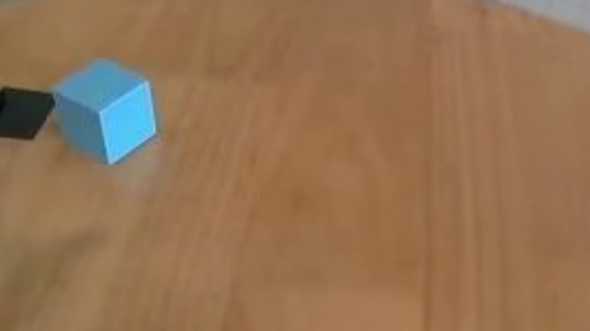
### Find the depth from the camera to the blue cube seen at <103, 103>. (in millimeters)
376mm.

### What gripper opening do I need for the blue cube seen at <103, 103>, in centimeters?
4.5cm.

